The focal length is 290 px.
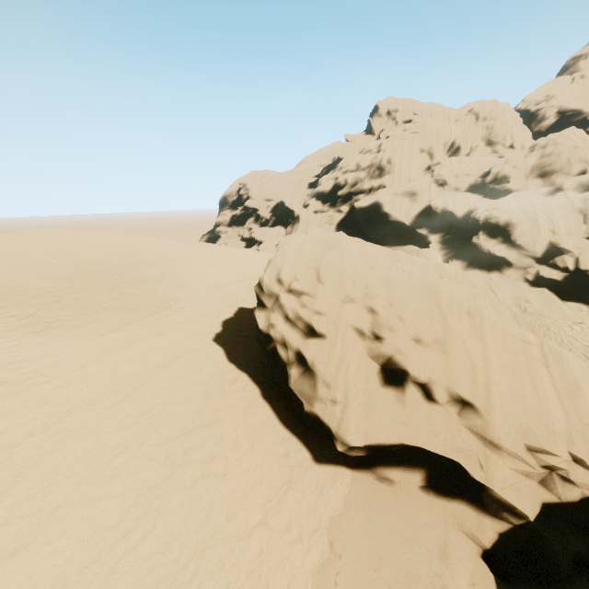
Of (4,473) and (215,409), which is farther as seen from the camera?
(215,409)

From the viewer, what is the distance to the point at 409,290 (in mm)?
6965

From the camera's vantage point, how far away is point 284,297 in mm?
7785

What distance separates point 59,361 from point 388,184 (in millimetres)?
43690

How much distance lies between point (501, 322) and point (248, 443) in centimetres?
659

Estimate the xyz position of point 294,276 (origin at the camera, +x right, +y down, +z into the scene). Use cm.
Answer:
(1, -47, 778)

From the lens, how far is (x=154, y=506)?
4953 mm

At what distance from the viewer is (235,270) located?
18.7 m

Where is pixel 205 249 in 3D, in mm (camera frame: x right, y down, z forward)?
(-7294, -3666, 24188)

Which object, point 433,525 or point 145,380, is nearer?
point 433,525

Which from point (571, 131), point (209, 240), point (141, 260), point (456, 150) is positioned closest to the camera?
point (141, 260)

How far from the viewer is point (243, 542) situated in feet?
15.9

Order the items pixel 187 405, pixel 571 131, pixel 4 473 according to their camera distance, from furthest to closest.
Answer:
pixel 571 131 → pixel 187 405 → pixel 4 473

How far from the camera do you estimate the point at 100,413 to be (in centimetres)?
630

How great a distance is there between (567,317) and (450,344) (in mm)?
16420

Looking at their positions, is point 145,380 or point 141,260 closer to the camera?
point 145,380

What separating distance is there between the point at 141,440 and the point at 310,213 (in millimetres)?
46271

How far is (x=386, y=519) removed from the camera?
18.0 ft

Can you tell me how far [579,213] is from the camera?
21.2 m

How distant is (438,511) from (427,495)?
31 centimetres

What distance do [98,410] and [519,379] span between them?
8765 mm

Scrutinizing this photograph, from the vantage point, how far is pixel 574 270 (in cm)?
1866

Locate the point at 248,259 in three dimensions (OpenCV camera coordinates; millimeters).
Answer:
(-3785, -2867, 24469)
